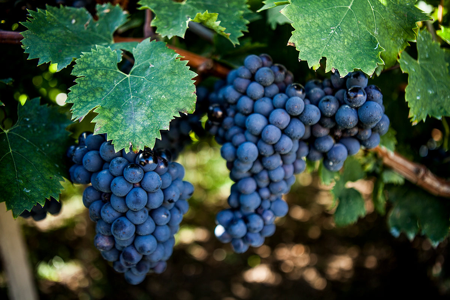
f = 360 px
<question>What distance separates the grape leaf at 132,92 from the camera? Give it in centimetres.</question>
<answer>29.3</answer>
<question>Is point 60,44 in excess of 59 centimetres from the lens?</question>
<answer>no</answer>
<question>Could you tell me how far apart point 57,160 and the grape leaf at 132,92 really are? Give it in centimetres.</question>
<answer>10.7</answer>
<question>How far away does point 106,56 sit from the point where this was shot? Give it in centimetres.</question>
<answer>30.7</answer>
